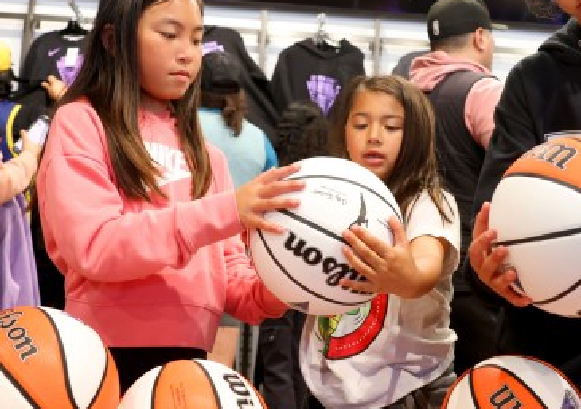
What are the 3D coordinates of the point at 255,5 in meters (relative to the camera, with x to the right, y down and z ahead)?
(-0.27, -1.52, 7.10)

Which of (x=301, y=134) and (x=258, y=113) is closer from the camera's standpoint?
(x=301, y=134)

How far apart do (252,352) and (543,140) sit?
3791 mm

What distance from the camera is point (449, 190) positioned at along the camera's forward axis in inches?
145

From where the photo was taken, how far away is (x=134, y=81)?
2.43 m

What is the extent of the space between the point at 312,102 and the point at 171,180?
12.4ft

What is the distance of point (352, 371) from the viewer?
8.54 ft

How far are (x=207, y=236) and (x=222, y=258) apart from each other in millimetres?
419

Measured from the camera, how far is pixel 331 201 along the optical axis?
79.0 inches

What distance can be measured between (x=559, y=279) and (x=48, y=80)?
4.61 m

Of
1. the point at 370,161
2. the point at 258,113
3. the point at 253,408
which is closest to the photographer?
the point at 253,408

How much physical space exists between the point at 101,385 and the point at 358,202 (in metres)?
0.66

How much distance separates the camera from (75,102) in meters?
2.41

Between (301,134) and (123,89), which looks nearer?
(123,89)

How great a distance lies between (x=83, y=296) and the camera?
2.35m

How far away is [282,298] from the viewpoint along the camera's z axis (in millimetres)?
2096

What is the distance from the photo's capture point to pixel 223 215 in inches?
83.0

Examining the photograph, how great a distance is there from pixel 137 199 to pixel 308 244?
543mm

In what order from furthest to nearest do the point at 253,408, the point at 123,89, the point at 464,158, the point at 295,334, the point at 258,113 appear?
the point at 258,113 → the point at 295,334 → the point at 464,158 → the point at 123,89 → the point at 253,408

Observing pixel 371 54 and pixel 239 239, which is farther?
pixel 371 54

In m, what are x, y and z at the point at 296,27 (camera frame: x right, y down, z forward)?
(0.05, -1.36, 7.16)

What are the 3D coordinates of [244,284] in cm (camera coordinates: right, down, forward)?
(-13, 22, 252)

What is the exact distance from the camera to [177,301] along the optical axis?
235 cm
